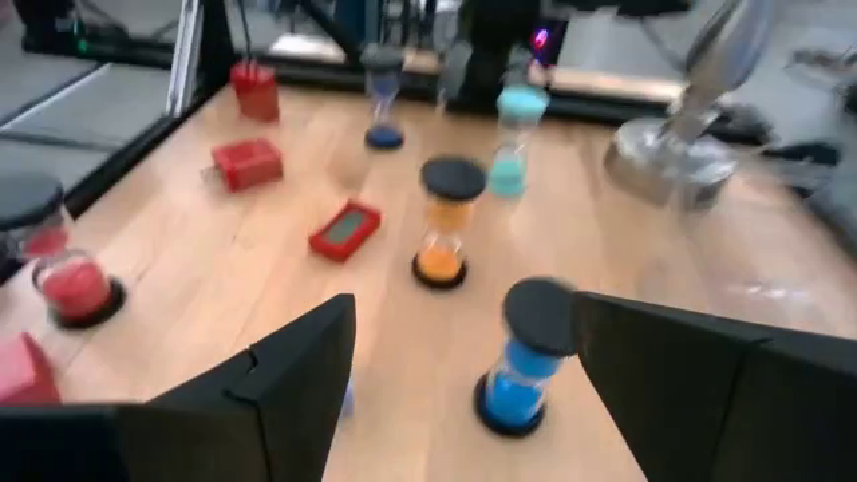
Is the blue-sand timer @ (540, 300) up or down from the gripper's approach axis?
Down.
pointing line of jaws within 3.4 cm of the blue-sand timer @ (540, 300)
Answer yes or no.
No.
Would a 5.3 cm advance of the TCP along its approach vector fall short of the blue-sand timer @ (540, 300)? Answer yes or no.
Yes.
